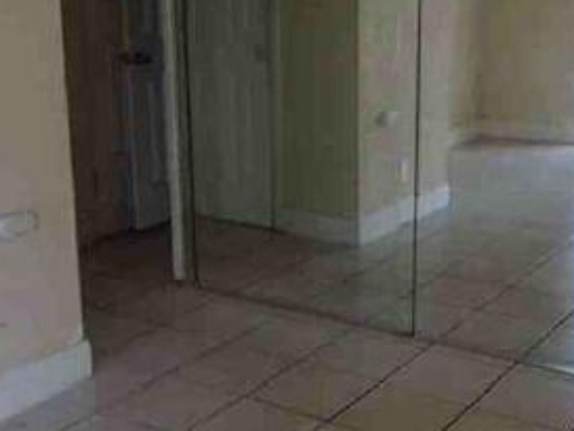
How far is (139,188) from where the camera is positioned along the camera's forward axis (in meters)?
5.01

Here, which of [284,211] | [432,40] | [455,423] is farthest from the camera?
[284,211]

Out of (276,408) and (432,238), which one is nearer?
(276,408)

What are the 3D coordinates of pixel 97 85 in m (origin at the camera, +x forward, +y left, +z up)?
(4.69, 0.93, 0.64)

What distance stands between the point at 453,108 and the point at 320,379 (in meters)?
1.24

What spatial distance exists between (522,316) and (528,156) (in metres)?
0.62

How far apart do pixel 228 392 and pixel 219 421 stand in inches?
8.4

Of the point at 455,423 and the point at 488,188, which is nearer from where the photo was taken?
the point at 455,423

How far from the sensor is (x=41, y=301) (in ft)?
10.2

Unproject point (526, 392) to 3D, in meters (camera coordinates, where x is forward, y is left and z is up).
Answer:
(3.15, -0.80, -0.59)

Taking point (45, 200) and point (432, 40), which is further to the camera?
point (432, 40)

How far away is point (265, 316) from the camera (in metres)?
3.88

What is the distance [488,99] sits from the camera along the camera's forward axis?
3669 mm

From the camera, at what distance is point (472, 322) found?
3675 millimetres

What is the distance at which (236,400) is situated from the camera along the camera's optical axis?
313 cm

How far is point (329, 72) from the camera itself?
167 inches

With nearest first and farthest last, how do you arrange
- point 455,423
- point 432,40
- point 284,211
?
point 455,423, point 432,40, point 284,211

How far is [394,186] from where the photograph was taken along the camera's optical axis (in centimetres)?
407

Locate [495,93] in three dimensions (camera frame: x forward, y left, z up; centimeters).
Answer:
(366, -81, 47)

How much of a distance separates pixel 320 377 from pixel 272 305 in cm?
73

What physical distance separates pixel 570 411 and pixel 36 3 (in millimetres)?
2091

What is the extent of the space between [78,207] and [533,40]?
236cm

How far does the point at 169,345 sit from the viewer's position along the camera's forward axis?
358cm
